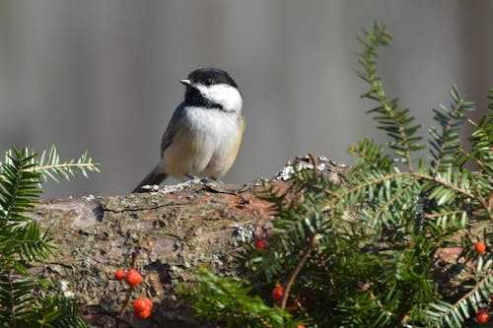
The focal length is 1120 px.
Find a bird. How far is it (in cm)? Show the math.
Position in the image: (201, 130)
Edges: (144, 191), (229, 74)
Size in the image = sqrt((229 - 144)^2 + (191 - 74)^2) = 145 px
Actual size: about 7.8 cm
Depth = focal length * actual size / size in the image = 1120 * 7.8 / 145 = 60.2 cm
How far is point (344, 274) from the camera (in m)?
0.325
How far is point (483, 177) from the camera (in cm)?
33.3
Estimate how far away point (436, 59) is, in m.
0.604
